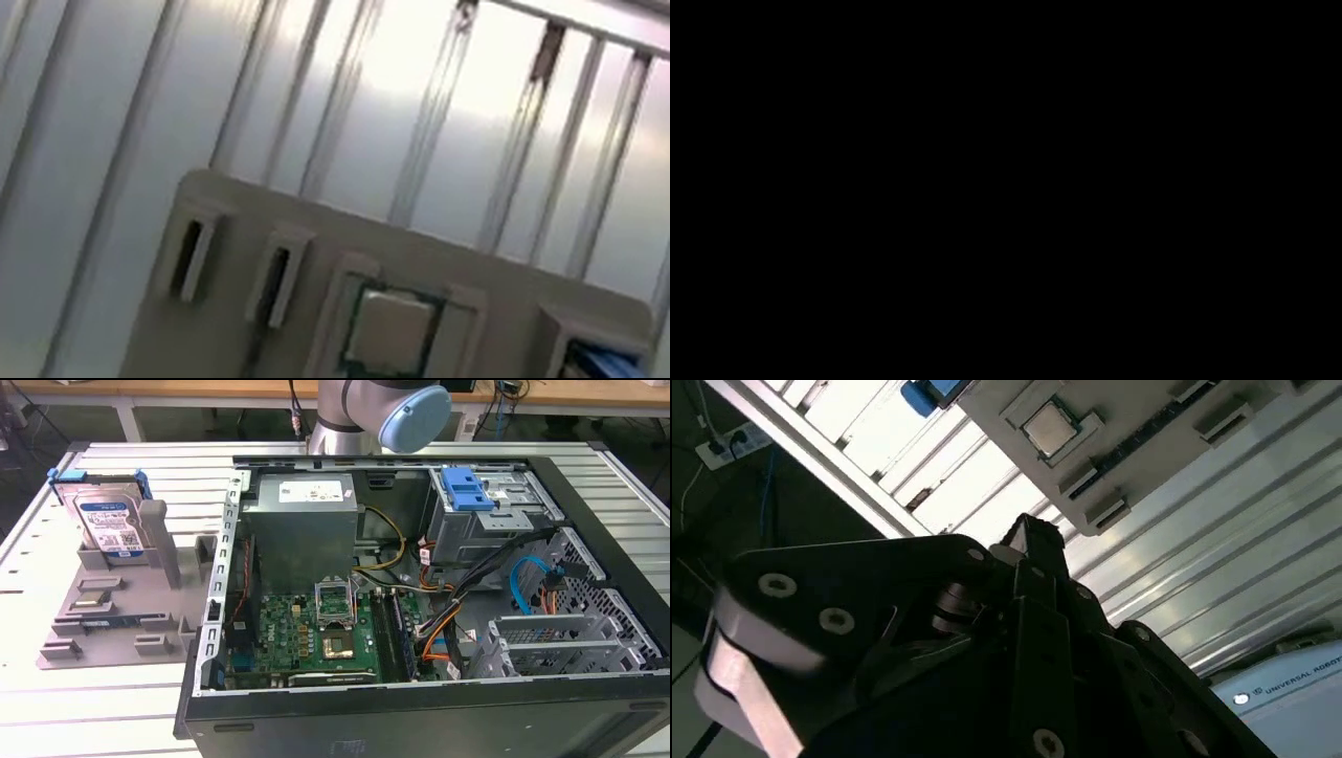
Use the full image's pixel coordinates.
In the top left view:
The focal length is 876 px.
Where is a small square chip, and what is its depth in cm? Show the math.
Location: (387, 333)
Opposite edges: (379, 374), (400, 293)
Apparent size = √((400 − 379)² + (374 − 293)²) = 84 px
Actual size ≈ 3.4 cm
Distance from the camera = focal length × actual size ÷ apparent size = 876 × 3.4 ÷ 84 = 35.5 cm
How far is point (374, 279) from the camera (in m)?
0.36
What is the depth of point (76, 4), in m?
0.38
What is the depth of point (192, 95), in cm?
37.4
